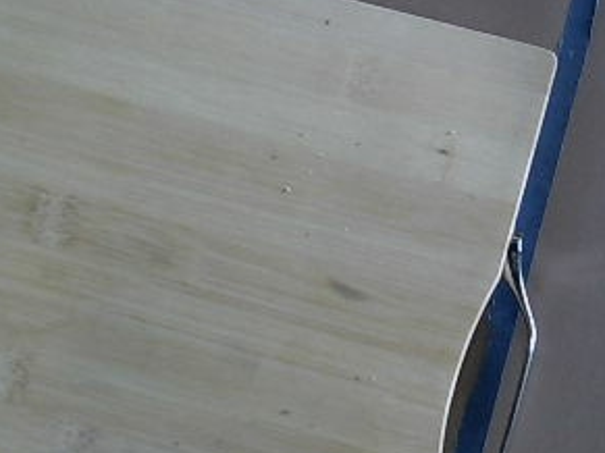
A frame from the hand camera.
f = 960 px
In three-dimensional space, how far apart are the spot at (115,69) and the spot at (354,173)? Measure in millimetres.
My estimate is 96 millimetres.

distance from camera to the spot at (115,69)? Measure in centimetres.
36.7 centimetres or so.

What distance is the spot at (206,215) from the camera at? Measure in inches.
14.0 inches, roughly.

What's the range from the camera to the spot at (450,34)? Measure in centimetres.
About 34.8 centimetres.

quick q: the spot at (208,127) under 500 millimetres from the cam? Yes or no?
Yes.

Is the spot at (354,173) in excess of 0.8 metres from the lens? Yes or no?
No.

